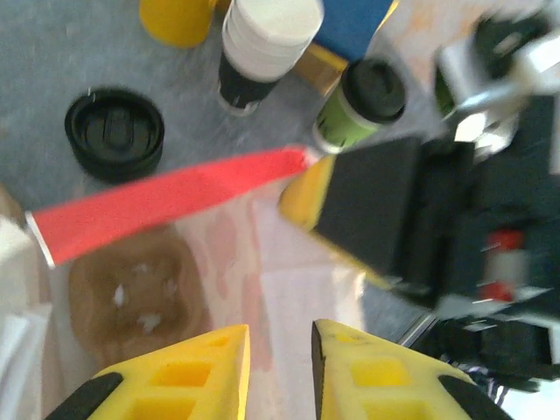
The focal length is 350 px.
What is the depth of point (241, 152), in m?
0.449
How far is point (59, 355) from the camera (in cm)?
31.6
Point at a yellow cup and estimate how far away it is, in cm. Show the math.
Pixel: (178, 22)
Edge pixels: (143, 23), (210, 23)
Apparent span = 210 - 143 = 67 px
Physical span ≈ 8.7 cm
Distance = focal length * physical span / apparent span = 350 * 8.7 / 67 = 45.4 cm
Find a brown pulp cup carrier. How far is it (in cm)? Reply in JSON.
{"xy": [135, 290], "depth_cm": 33.4}
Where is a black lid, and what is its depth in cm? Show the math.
Pixel: (114, 124)
Edge pixels: (107, 88), (124, 180)
Apparent span = sqrt((124 - 107)^2 + (180 - 88)^2) = 94 px
Physical span ≈ 9.3 cm
Distance = focal length * physical span / apparent span = 350 * 9.3 / 94 = 34.6 cm
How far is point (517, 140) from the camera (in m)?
0.099
